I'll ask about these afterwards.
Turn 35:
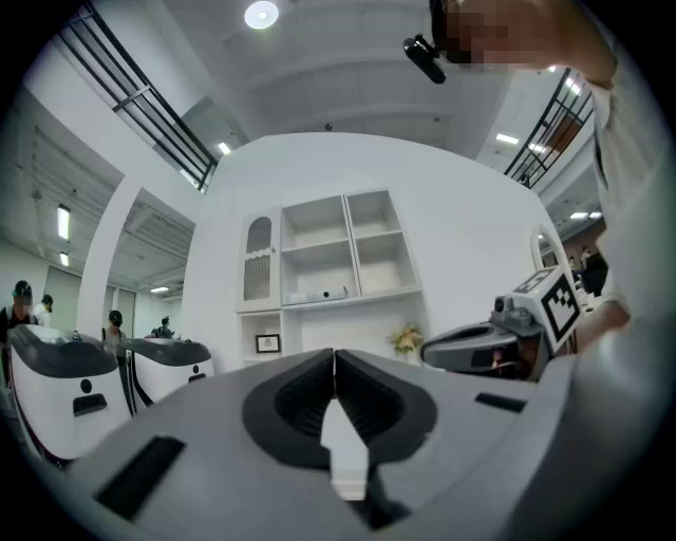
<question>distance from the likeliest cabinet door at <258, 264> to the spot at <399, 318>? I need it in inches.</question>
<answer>~35 in.</answer>
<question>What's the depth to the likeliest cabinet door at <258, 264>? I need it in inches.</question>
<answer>~34 in.</answer>
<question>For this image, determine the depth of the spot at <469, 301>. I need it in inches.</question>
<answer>~34 in.</answer>
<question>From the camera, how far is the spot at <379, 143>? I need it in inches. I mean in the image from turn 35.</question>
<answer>~56 in.</answer>
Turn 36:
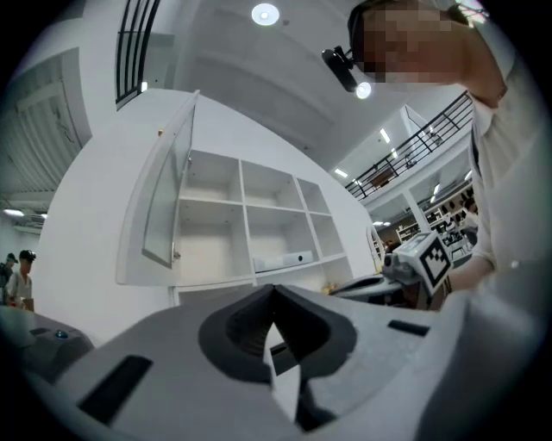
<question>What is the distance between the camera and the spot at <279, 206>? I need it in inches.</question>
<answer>~41 in.</answer>
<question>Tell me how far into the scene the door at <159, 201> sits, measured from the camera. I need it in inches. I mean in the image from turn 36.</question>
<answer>~9 in.</answer>
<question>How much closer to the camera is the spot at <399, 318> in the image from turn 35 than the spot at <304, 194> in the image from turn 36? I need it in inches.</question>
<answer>10 in.</answer>
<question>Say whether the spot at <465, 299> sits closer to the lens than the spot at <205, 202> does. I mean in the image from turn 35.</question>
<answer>Yes.</answer>
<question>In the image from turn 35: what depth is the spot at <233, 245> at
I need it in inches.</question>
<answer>~49 in.</answer>
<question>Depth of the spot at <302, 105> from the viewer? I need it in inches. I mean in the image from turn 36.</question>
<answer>~137 in.</answer>
